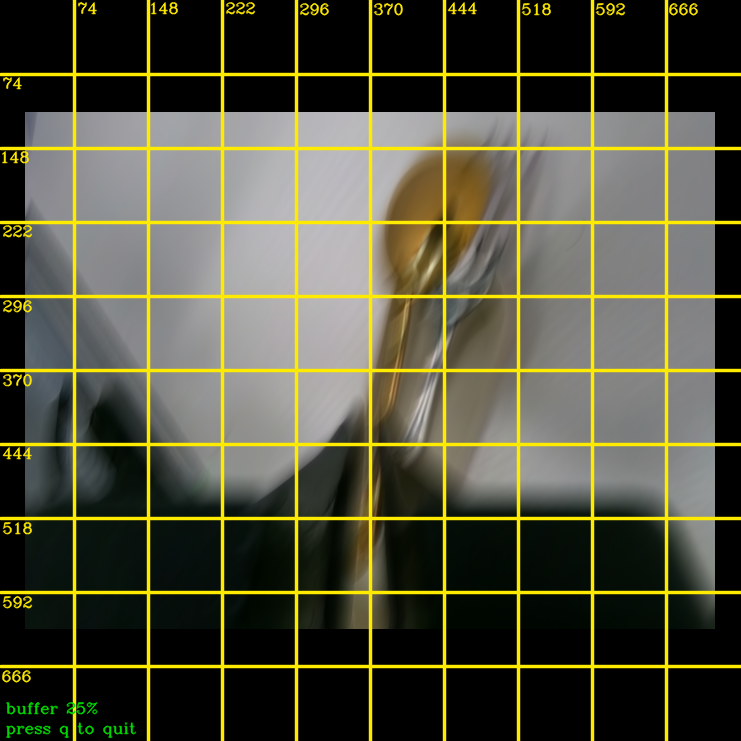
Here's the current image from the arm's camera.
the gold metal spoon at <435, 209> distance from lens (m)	0.15
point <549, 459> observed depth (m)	0.16
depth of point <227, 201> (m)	0.23
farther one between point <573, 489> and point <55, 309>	point <55, 309>
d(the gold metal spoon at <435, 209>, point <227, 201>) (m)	0.13
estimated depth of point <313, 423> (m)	0.23
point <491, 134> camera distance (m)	0.15
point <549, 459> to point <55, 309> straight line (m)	0.41
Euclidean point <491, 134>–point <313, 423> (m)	0.16
